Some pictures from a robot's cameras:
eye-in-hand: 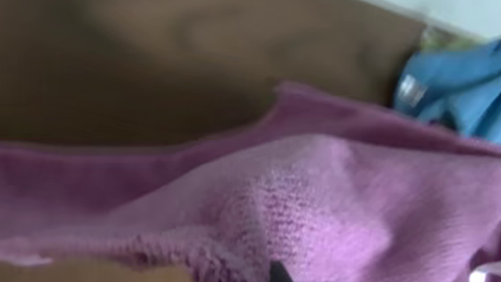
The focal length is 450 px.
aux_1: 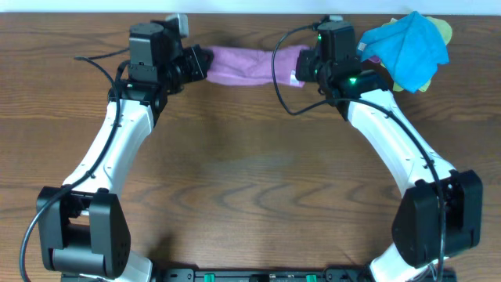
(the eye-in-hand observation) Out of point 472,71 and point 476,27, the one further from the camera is point 476,27.
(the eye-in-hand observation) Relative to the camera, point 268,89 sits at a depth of 16.2 inches.
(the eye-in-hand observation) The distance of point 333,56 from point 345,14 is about 2.8 inches.
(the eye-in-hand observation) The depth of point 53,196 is 10.5 inches.
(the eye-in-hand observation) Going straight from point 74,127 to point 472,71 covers 17.7 inches.
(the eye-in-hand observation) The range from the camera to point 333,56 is 19.2 inches.
